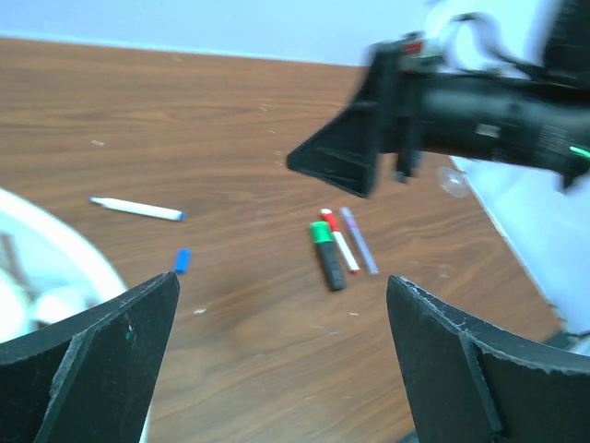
The estimated depth of pixel (x=178, y=425) from the camera is 362 millimetres.
Along the camera's viewing axis, pixel (x=156, y=124) is 543 millimetres out.
The camera is separated from pixel (x=244, y=414) by 390 millimetres.
Pixel (x=356, y=319) has a depth from the camera of 507 millimetres.
In camera coordinates, pixel (x=40, y=16) has a depth of 521 millimetres.
The distance from the camera to pixel (x=432, y=22) is 847 millimetres.
In this image, the depth of pixel (x=210, y=236) is roughly 483 millimetres.
